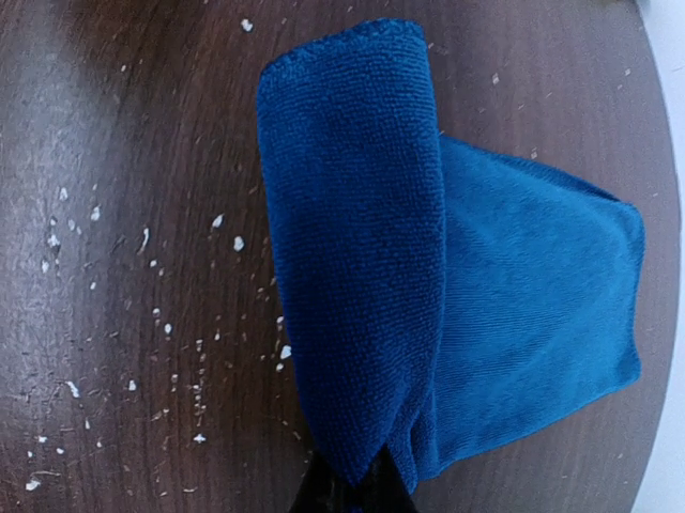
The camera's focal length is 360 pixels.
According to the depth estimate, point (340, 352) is 0.082 m from the camera.
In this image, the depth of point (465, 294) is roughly 0.145 m.
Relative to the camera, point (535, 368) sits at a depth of 0.167 m.
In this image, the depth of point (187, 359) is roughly 0.106 m.
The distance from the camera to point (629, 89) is 0.277 m.
